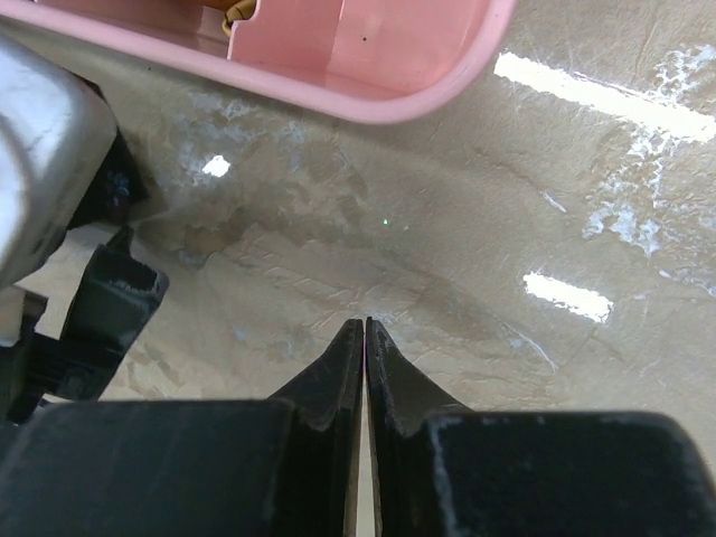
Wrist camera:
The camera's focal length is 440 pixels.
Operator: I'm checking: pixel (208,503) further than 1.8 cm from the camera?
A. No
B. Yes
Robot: B. Yes
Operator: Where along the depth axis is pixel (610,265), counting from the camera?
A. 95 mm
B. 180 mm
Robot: B. 180 mm
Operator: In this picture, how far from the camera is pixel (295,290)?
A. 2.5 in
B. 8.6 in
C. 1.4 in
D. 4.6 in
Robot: B. 8.6 in
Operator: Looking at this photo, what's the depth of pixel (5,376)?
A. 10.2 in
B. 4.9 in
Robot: B. 4.9 in
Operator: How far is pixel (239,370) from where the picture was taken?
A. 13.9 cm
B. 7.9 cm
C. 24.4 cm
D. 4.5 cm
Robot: C. 24.4 cm
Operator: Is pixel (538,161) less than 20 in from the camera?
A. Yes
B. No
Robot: A. Yes
